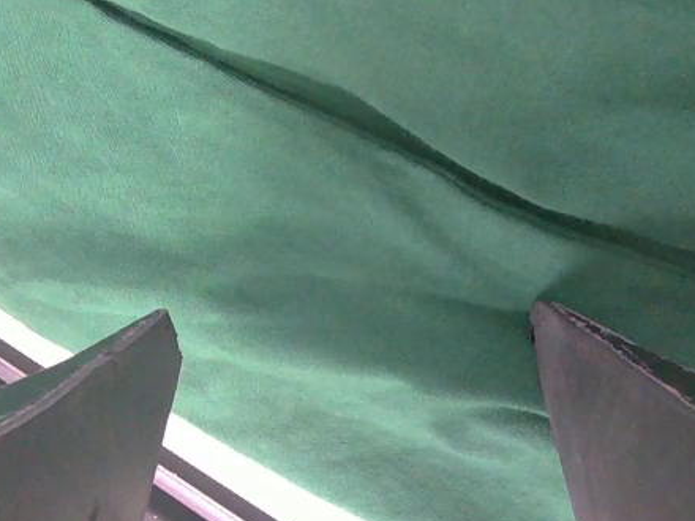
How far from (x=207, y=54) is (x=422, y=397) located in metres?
0.112

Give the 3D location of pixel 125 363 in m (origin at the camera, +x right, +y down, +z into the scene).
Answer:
(-0.042, 0.019, 0.117)

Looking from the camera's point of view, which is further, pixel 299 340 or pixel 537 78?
pixel 299 340

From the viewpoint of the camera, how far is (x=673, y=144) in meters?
0.126

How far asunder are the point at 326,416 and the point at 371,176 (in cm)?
8.1

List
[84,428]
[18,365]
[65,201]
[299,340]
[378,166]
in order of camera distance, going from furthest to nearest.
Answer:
[18,365], [65,201], [299,340], [378,166], [84,428]

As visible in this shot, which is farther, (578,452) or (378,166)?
(378,166)

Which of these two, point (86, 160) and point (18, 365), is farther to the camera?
point (18, 365)

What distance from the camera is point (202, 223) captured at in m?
0.190

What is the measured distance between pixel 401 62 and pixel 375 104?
13 mm

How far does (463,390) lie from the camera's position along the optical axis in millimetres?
162

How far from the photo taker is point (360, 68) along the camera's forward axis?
15.1 cm

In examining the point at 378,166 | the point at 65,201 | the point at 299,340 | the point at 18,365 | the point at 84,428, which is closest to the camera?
the point at 84,428

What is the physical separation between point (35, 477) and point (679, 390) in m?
0.092

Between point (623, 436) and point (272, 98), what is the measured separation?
0.117 m

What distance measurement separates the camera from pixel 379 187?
6.24 inches

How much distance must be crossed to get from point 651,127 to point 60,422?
0.123 m

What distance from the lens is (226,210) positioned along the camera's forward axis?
0.184 m

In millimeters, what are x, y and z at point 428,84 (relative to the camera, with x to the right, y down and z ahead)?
(19, -42, 145)

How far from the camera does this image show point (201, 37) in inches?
6.66

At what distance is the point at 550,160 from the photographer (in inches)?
5.44

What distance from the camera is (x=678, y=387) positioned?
0.091 m

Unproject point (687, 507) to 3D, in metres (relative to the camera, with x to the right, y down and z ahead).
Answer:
(0.045, 0.033, 0.081)
